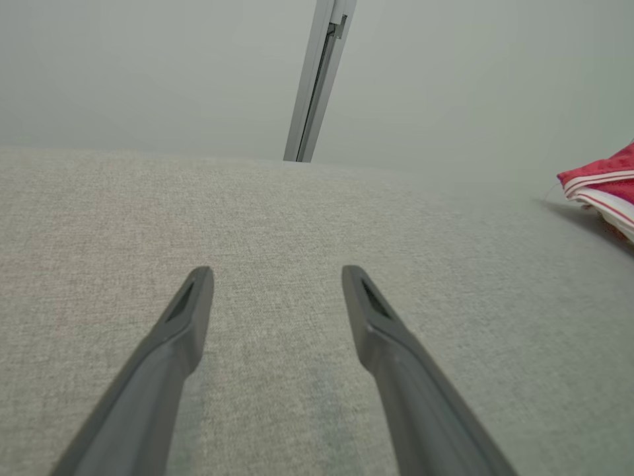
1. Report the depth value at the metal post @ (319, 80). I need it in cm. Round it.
56 centimetres or so.
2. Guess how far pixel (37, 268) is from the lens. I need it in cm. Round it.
14 centimetres, roughly.
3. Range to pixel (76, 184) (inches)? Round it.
Maybe 8 inches.
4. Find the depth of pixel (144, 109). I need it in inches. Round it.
Roughly 19 inches from the viewpoint.
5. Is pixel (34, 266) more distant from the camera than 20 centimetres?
No.
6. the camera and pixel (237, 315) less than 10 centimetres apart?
No.
